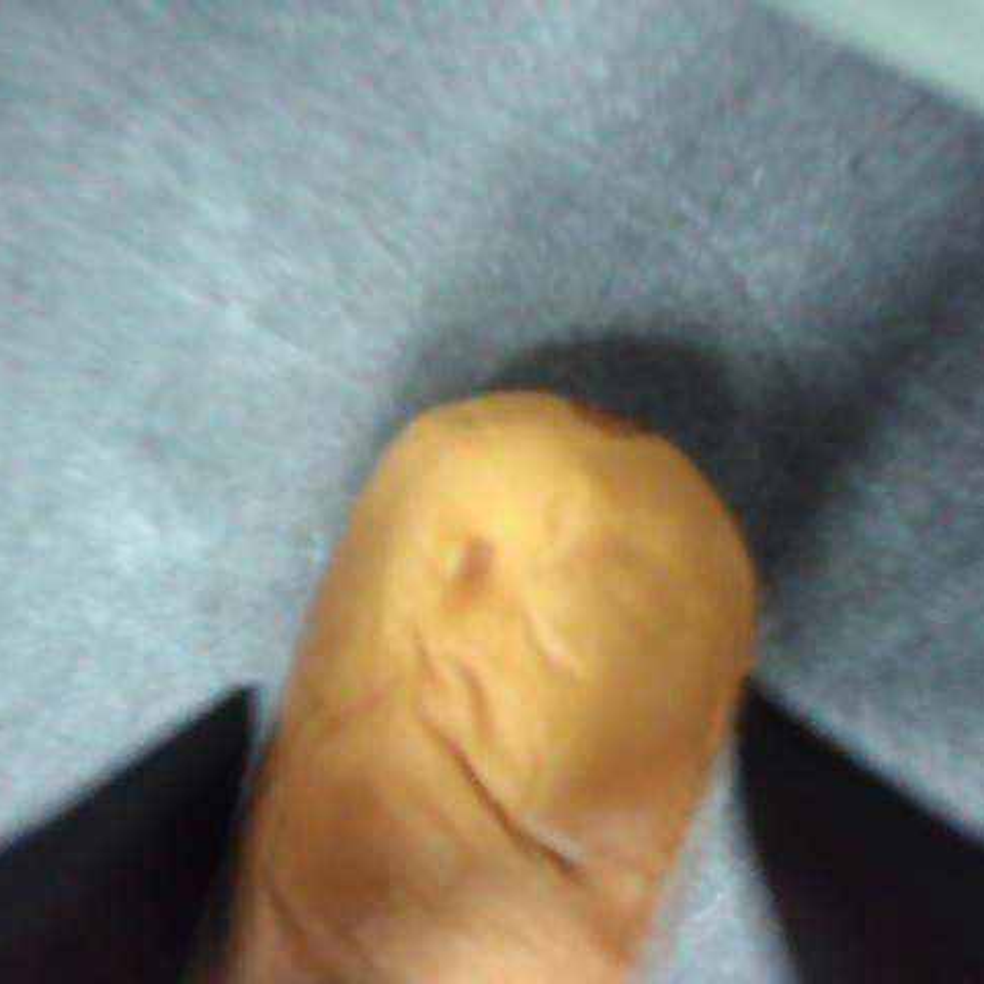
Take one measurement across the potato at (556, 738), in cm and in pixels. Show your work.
Real size: about 4.2 cm
Edges: (298, 658), (701, 784)
Apparent size = sqrt((701 - 298)^2 + (784 - 658)^2) = 422 px
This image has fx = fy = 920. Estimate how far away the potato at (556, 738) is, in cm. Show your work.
Depth = focal length * real size / apparent size = 920 * 4.2 / 422 = 9.2 cm
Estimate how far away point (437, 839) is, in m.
0.085
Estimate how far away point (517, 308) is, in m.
0.121
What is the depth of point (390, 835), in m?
0.085
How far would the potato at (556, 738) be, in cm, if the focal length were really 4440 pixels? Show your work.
Depth = focal length * real size / apparent size = 4440 * 4.2 / 422 = 44.2 cm
